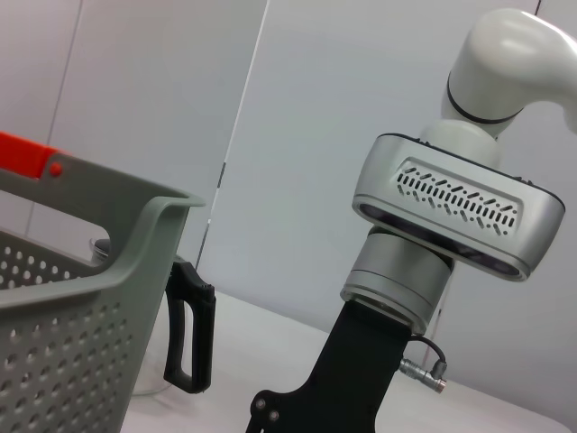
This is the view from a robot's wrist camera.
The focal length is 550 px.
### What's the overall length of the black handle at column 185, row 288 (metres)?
Roughly 0.108 m.

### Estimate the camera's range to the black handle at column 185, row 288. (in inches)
Roughly 18.2 in.

